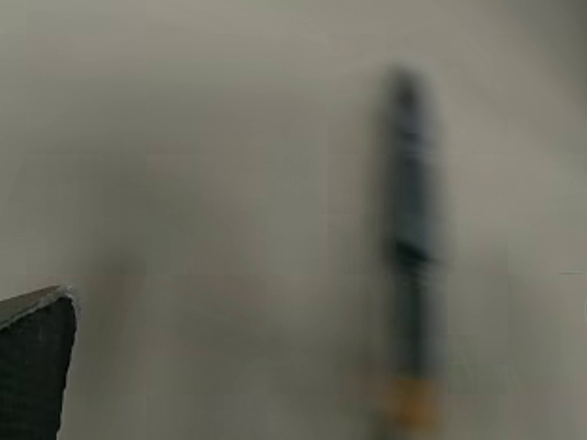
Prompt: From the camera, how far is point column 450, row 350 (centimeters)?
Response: 13.8 cm

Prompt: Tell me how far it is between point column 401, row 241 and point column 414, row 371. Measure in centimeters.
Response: 2.8 cm

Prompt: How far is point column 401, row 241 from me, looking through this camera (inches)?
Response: 6.0 in

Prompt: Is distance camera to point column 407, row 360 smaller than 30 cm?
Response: yes

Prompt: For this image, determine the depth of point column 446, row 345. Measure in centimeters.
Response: 13.9 cm

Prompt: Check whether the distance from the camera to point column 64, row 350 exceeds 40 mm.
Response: yes

